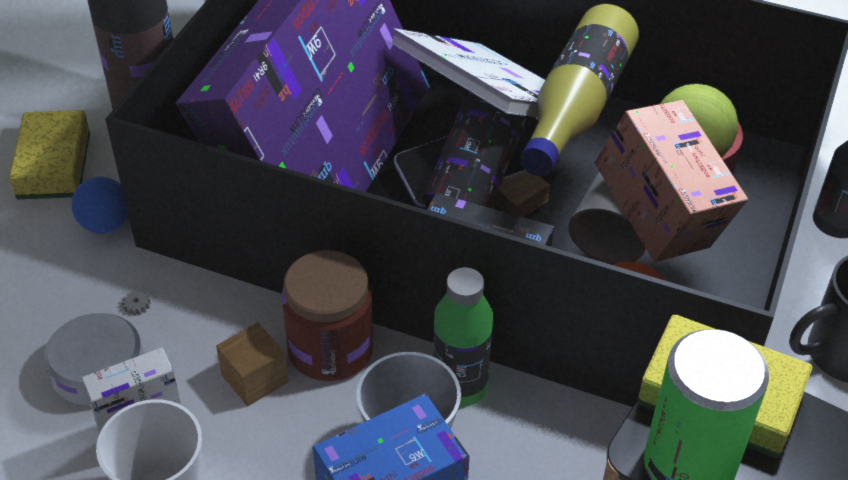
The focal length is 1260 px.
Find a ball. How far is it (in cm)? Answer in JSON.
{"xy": [99, 205], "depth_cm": 122.4}
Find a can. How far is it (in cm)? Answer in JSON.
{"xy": [88, 351], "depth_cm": 112.1}
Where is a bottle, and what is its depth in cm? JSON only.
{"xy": [465, 333], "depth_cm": 105.2}
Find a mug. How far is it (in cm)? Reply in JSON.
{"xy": [827, 327], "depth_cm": 112.7}
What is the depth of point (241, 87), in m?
1.110
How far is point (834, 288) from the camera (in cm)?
110.2
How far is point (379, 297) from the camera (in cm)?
115.8
